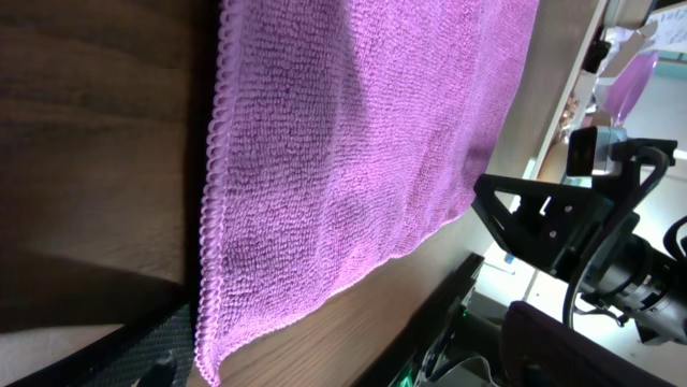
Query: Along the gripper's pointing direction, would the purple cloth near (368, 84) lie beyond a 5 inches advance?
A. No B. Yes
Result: A
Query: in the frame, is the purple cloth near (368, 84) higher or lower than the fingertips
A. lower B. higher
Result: B
